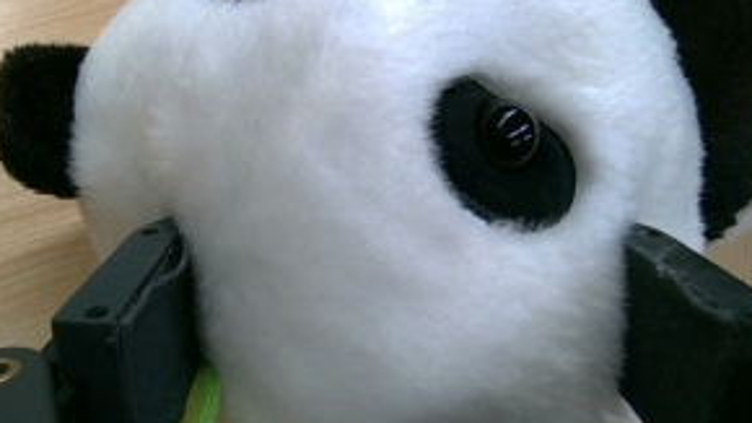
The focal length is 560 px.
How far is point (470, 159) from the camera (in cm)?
7.9
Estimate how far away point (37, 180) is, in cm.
11.8
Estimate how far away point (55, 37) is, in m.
0.200
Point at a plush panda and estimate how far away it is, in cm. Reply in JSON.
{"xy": [405, 110], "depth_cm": 7.7}
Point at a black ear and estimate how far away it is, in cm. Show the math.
Location: (29, 105)
Edges: (30, 188), (40, 46)
Size in pixels = √((40 - 30)² + (188 - 46)²) = 142 px
True size ≈ 2.9 cm
Depth = focal length × true size / size in pixels = 560 × 2.9 / 142 = 11.4 cm
